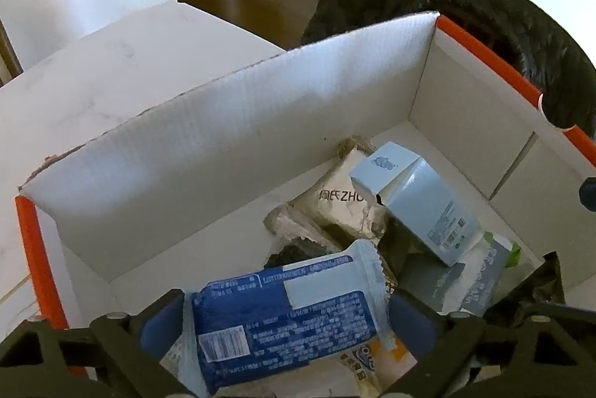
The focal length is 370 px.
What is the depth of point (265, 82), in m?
0.190
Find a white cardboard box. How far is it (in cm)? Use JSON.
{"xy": [162, 203], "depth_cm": 20.8}
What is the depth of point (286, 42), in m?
1.661
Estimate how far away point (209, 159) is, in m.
0.207
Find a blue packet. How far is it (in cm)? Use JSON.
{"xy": [263, 324], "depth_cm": 13.6}
